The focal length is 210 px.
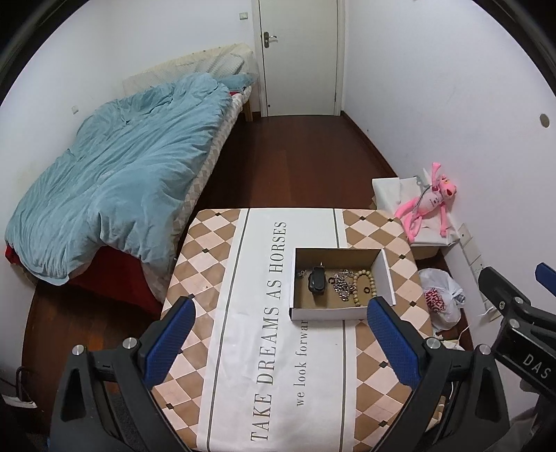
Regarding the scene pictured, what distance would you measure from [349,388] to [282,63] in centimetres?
248.0

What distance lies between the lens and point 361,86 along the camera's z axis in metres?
1.481

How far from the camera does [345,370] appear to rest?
1.007ft

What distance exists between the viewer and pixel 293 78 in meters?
1.819

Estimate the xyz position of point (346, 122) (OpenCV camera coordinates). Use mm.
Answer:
(760, -1268, 2054)

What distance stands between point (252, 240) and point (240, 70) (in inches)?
78.17

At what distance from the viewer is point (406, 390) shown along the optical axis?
0.260 m

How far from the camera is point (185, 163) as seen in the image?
58.8 centimetres

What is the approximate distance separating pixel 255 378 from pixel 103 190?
0.557 m

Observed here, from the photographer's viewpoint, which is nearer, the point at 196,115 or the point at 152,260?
the point at 152,260

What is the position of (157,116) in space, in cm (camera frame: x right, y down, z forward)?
(-75.9, -74.6, 101.8)

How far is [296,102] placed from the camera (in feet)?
6.773

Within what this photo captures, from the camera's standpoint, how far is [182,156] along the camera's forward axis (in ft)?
1.931

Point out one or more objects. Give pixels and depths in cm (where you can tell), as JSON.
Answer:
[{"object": "shallow white cardboard box", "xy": [326, 314], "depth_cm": 33.9}, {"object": "closed door", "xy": [299, 55], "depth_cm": 160.3}, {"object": "black watch", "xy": [316, 283], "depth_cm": 36.2}, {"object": "checked tablecloth", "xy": [196, 380], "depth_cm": 29.9}, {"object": "wooden bead bracelet", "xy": [365, 288]}, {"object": "silver chain", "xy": [342, 285]}]

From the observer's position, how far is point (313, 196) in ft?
4.135

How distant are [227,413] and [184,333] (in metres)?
0.306

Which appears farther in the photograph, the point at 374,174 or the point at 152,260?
the point at 374,174

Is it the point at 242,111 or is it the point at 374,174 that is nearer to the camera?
the point at 374,174
